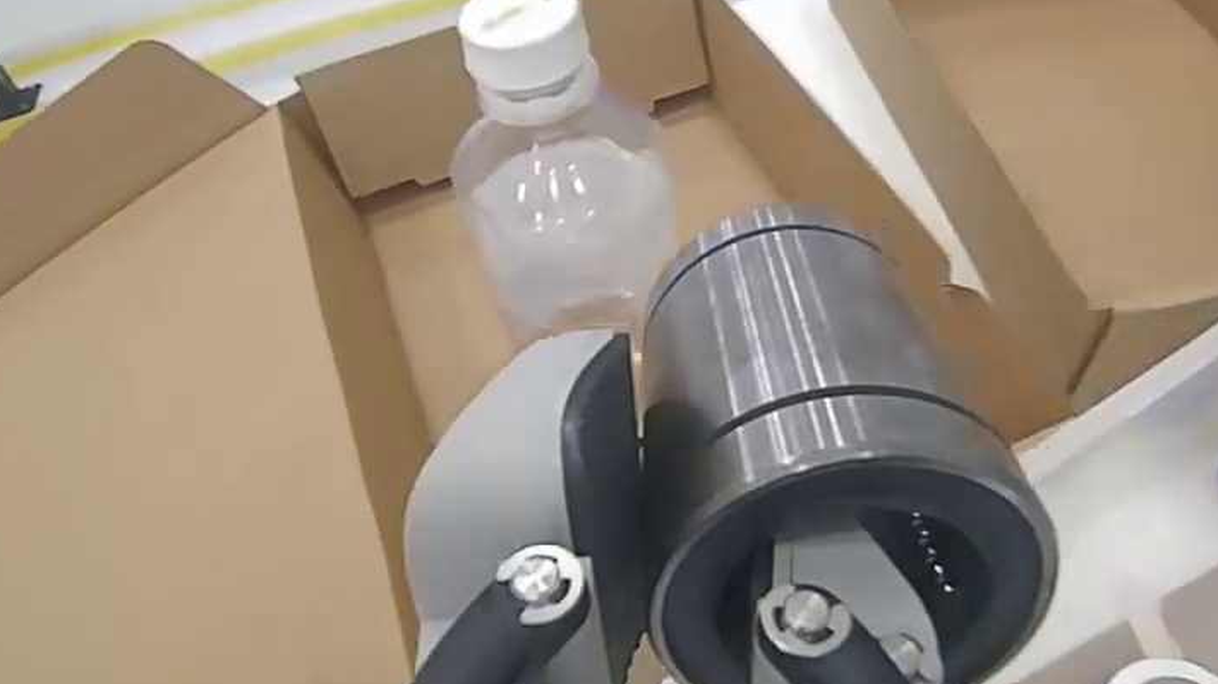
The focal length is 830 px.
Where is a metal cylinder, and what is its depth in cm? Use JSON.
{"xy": [800, 395], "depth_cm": 10.9}
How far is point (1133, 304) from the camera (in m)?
0.276
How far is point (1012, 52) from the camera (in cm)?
46.0
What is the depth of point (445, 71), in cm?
39.7
